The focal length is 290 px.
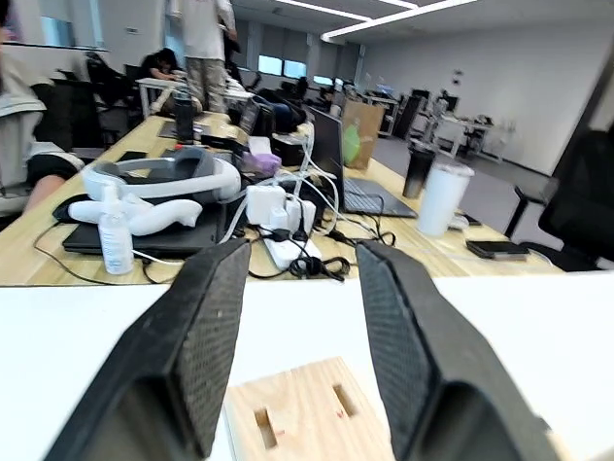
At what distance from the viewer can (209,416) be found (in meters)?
0.066

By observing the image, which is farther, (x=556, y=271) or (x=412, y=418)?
(x=556, y=271)

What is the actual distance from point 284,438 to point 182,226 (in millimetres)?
429

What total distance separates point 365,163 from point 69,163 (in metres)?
1.098

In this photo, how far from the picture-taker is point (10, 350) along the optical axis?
0.308 m

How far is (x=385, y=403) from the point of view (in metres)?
0.073

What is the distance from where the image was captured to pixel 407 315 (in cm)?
6.1

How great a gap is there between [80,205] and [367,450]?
56.9cm

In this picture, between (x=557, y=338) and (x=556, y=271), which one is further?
(x=556, y=271)

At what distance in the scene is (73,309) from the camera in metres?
0.374

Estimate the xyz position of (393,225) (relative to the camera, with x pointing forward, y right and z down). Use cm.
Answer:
(83.2, 24.5, -1.5)

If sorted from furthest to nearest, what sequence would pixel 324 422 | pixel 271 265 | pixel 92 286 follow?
pixel 271 265 > pixel 92 286 > pixel 324 422

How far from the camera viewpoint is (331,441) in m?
0.261

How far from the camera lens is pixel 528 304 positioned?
0.559m

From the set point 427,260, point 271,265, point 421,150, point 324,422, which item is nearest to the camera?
point 324,422

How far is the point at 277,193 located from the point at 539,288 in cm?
58.5

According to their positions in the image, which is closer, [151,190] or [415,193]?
[151,190]

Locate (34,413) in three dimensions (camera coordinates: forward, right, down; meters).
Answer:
(0.259, -0.251, 0.169)

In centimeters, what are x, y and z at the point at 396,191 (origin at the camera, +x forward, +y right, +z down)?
(113.4, 34.3, -15.1)

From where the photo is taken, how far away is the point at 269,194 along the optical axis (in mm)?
603

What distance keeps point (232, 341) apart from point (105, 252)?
1.491ft

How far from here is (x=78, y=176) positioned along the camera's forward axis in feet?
2.599
